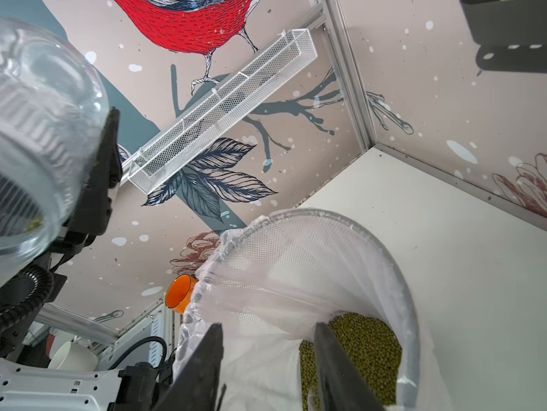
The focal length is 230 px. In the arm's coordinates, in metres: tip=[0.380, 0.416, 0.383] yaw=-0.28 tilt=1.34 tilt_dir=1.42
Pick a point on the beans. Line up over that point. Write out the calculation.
Beans: pixel (361, 345)
Where the gripper would land: below the picture
Error right in the picture: about -0.006 m
Error up in the picture: about 0.102 m
Picture right, in the arm's axes = (cos(yaw), sin(yaw)) = (cos(-0.28), sin(-0.28)) = (0.961, -0.276)
Picture up, in the arm's axes = (-sin(yaw), cos(yaw)) = (0.276, 0.961)
Move = error right * picture right + error up * picture up = -0.006 * (0.961, -0.276) + 0.102 * (0.276, 0.961) = (0.022, 0.100) m
Goal = tip + move = (0.380, 0.416) + (0.022, 0.100) = (0.402, 0.516) m
Length of the move = sqrt(0.022^2 + 0.100^2) = 0.102 m
Lined up already (within 0.02 m)? 0.102 >= 0.02, so no
